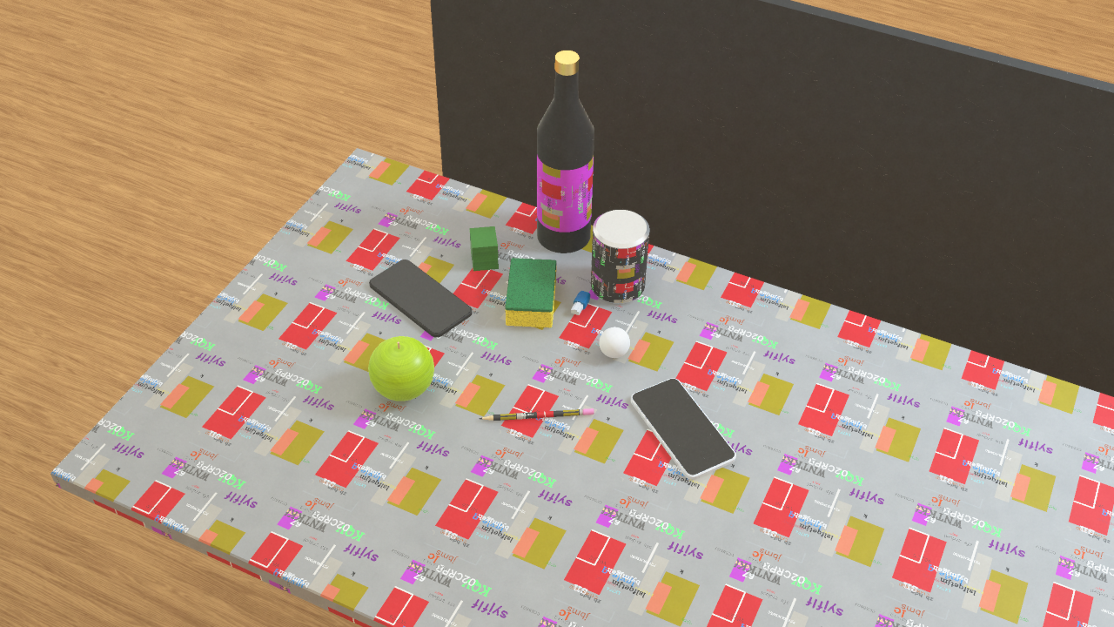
Work out how far the bottle seen at column 565, row 164 is from the camera's viewpoint.
It's about 1.67 m away.

What's the range from the camera to the sponge seen at column 531, row 293?
1.68 m, roughly.

Work out how far the bottle seen at column 565, row 164 is from the phone seen at column 420, row 298.
0.26 m or so.

Which object has the greater depth, the phone seen at column 420, row 298 or the spot at column 593, row 210?
Probably the spot at column 593, row 210.

the depth at the pen seen at column 540, row 414?
Maybe 1.58 m.

Camera-to-spot at column 618, row 273 range?
I'd say 1.67 m.

I want to know how far the spot at column 406, row 379 is from the camera.
Its depth is about 1.55 m.

Quick one: depth of the spot at column 104, row 469?
1.52 m, roughly.

